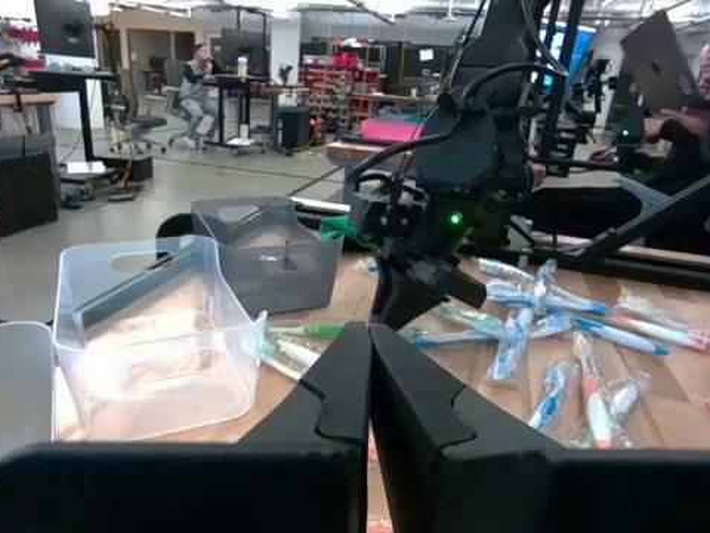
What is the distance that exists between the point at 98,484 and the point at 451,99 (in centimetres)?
38.2

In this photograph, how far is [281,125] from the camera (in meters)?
5.355

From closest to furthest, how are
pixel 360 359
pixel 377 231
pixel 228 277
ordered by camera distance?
pixel 360 359 → pixel 377 231 → pixel 228 277

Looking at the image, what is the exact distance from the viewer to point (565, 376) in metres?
0.435

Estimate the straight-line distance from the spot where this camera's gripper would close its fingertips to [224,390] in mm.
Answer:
257

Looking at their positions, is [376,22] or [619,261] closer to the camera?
[619,261]

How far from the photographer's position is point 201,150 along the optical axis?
567.3 cm

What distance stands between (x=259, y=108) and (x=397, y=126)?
12.767ft

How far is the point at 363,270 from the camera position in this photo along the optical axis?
647mm

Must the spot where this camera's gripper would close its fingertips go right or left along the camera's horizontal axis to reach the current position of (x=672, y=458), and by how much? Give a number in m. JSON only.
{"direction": "right", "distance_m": 0.021}

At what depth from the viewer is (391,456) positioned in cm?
8.2

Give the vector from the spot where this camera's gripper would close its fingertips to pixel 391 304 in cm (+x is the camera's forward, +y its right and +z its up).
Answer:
(34.6, 3.0, -1.6)

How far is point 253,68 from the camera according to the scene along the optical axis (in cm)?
512.3

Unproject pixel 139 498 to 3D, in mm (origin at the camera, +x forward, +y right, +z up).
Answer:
(34, -16, -17)

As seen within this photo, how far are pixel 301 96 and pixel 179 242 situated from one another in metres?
5.122

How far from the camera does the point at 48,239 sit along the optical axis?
3028mm

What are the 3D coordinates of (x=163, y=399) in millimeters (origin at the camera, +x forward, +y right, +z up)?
(317, -131, -90)

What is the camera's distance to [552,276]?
0.666 metres

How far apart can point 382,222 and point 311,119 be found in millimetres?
5188

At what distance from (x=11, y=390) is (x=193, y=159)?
5.475 meters

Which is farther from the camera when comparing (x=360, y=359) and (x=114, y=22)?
(x=114, y=22)

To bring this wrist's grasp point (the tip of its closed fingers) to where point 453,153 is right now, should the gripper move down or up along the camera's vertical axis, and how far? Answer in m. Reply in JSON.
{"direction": "up", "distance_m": 0.107}

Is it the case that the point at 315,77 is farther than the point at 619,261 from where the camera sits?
Yes

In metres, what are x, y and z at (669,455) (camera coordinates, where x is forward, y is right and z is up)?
(0.037, 0.024, -0.014)

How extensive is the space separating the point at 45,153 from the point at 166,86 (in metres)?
2.193

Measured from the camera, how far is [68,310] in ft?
1.261

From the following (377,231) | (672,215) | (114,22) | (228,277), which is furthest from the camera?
(114,22)
